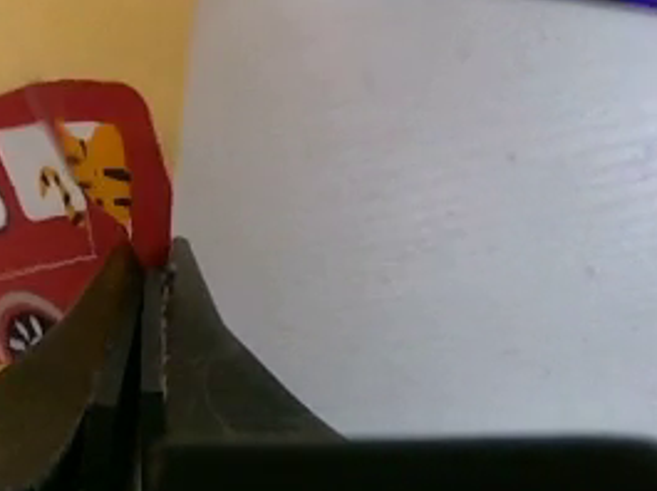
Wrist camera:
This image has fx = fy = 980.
Depth of the spot at pixel (477,393) from the viewer? Tell me briefly.
Answer: Roughly 0.281 m.
i need the depth for the spot at pixel (593,214)
Tell me briefly.
Answer: 0.255 m.
Camera distance of the spot at pixel (479,306)? Tell me briefly.
Answer: The spot at pixel (479,306) sits about 0.269 m away.
Between the spot at pixel (390,455) and the spot at pixel (311,326), which is further from where the shot was taken? Tell me briefly.
Answer: The spot at pixel (311,326), I'd say.
distance from the spot at pixel (425,88) to the spot at pixel (340,110)? Tell me briefly.
Answer: The distance is about 0.021 m.
